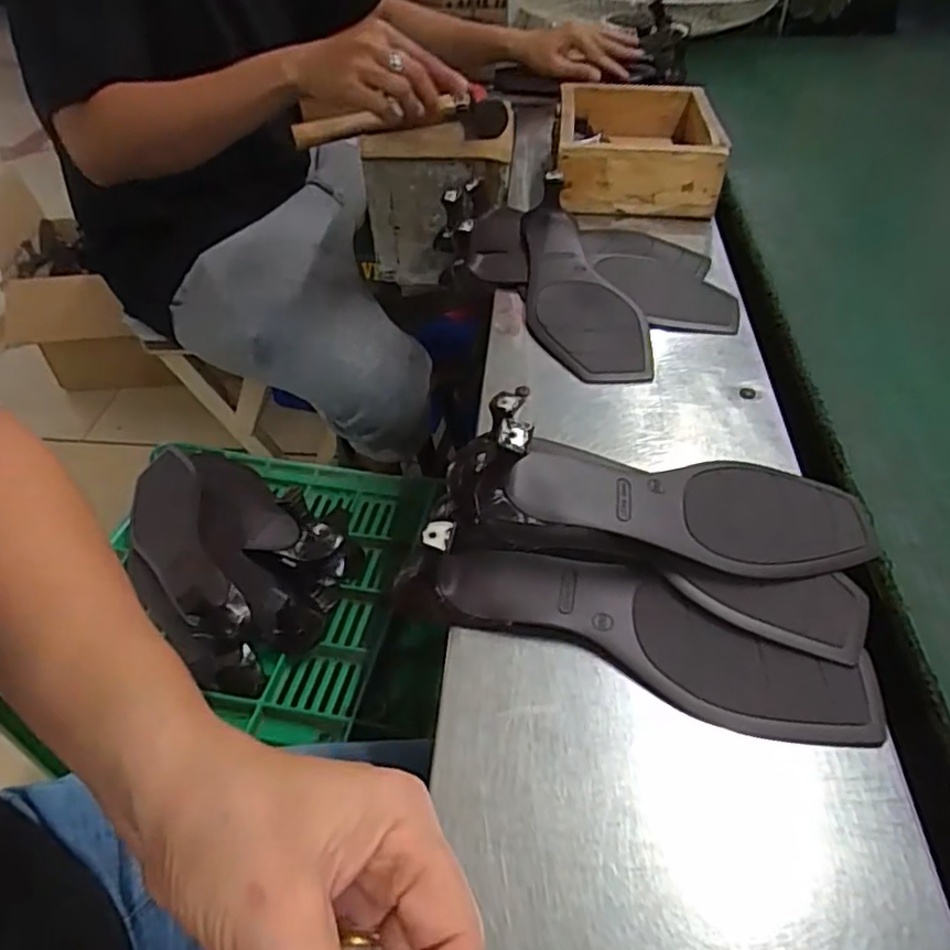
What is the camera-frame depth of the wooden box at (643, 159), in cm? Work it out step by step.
Edges: (556, 148), (730, 148)
Physical span across the view ≈ 17.3 cm
Span in the image = 730 − 556 = 174 px
Focal length ≈ 690 px
Distance = focal length × physical span / span in the image = 690 × 17.3 / 174 = 68.6 cm
